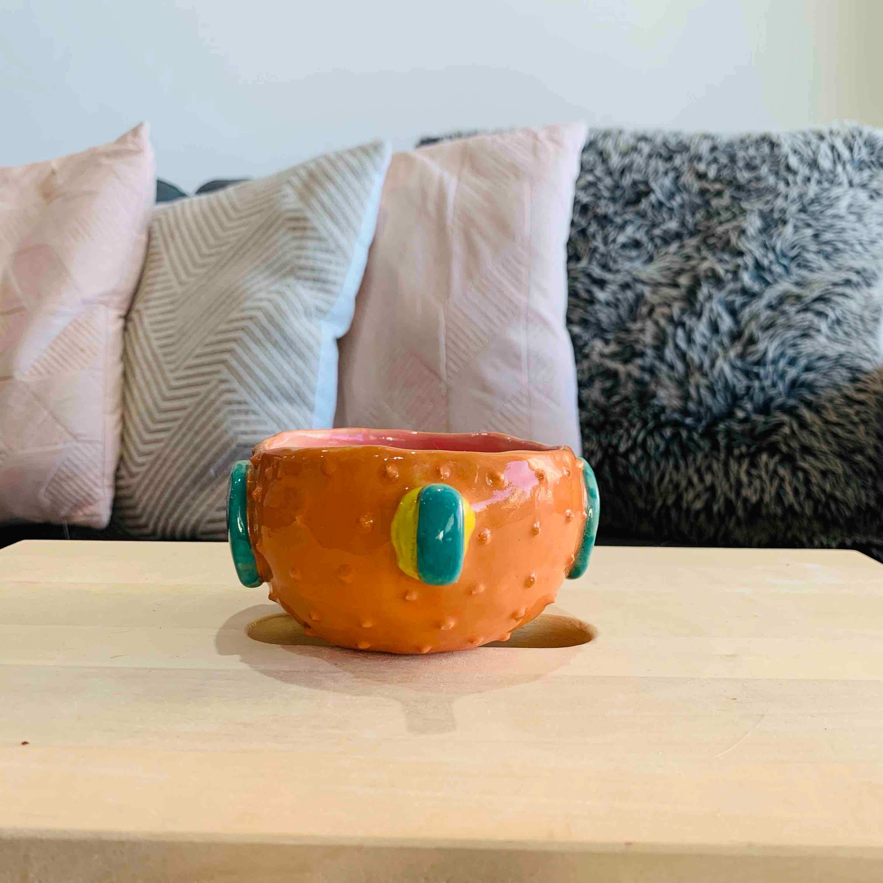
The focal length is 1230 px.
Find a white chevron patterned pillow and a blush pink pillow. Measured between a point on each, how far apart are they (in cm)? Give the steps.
White chevron patterned pillow: pixel (237, 333), depth ≈ 114.7 cm
Blush pink pillow: pixel (468, 291), depth ≈ 120.8 cm
Gap in the image plane ≈ 22.0 cm
Depth gap = 120.8 - 114.7 = 6.1 cm
Distance = √(gap in the image plane² + depth gap²) = √(22.0² + 6.1²) = 22.8 cm
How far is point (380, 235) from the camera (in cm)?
128.0
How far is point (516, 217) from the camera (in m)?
1.23
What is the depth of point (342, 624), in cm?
59.9
